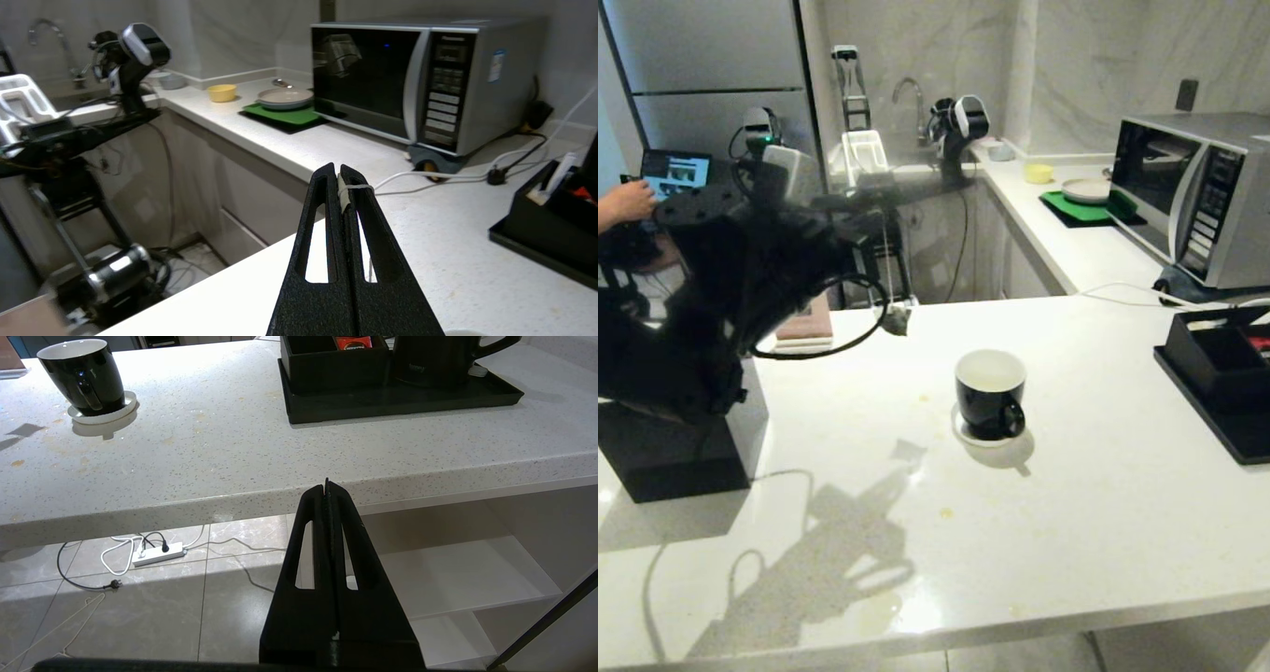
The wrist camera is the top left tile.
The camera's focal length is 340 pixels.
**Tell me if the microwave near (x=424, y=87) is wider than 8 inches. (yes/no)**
Yes.

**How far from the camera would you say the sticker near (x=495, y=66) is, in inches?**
Around 27.3 inches.

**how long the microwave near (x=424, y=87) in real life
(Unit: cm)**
Around 56.0 centimeters.

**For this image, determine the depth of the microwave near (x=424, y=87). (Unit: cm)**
Around 73.0 centimeters.

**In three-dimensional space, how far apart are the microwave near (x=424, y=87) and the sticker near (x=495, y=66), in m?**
Around 0.144 meters.

